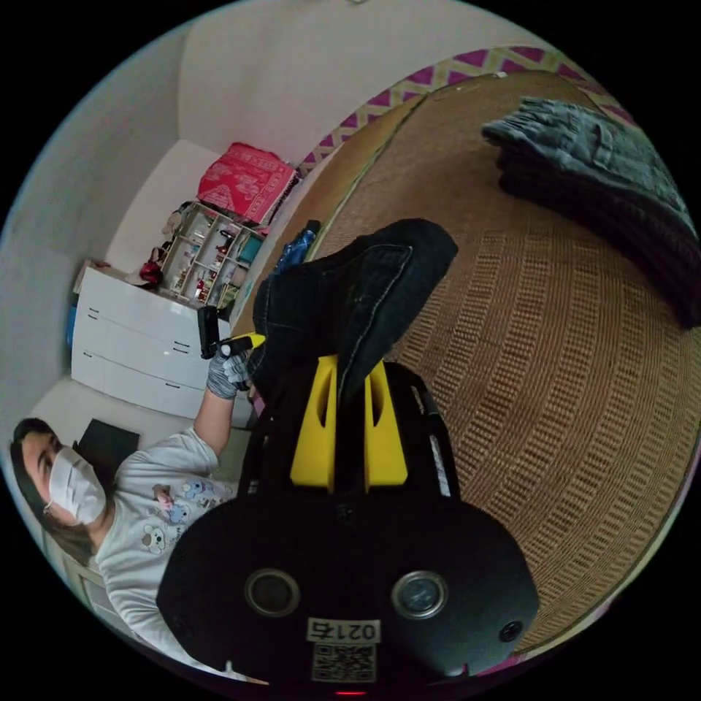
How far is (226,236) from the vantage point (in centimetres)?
249.9

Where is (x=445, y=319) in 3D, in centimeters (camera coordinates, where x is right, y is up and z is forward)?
(14.5, 5.2, 28.2)

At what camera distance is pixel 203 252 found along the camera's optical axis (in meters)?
2.419

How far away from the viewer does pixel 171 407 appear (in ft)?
7.237

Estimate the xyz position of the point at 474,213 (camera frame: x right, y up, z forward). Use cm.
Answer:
(23.0, 25.6, 28.0)

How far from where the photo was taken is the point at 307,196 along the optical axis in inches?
56.09

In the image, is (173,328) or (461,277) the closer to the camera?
(461,277)

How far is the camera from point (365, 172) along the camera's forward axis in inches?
28.02

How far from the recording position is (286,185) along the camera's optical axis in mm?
2250

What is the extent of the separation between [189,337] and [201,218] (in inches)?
72.32

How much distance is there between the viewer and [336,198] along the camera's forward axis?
2.714 feet

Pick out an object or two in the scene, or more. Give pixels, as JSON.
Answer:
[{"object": "pants", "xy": [350, 292]}]

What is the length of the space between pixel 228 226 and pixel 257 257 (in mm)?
860

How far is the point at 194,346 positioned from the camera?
2289mm

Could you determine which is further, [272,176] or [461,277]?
[272,176]

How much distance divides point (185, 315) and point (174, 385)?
0.952 m

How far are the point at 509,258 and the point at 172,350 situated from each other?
313.2 cm

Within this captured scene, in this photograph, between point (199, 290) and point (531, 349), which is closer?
point (531, 349)
